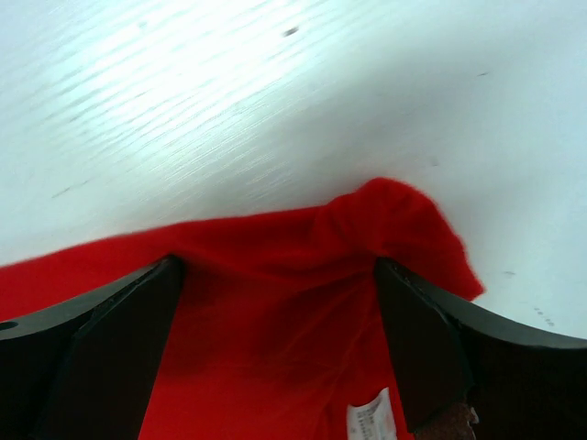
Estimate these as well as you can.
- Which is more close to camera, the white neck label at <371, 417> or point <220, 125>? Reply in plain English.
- For the white neck label at <371, 417> versus point <220, 125>, closer to the camera is point <220, 125>.
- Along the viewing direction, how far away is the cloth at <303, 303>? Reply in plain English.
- The depth of the cloth at <303, 303> is 15.5 centimetres.
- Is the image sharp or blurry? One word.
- Blurry
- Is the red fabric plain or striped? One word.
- Plain
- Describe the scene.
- A piece of red fabric with a small white label lies on a pale surface. Two dark gripper fingers reach in from the bottom of the view, over the fabric. The pale surface has a few small dark marks and a bright patch of reflected light.
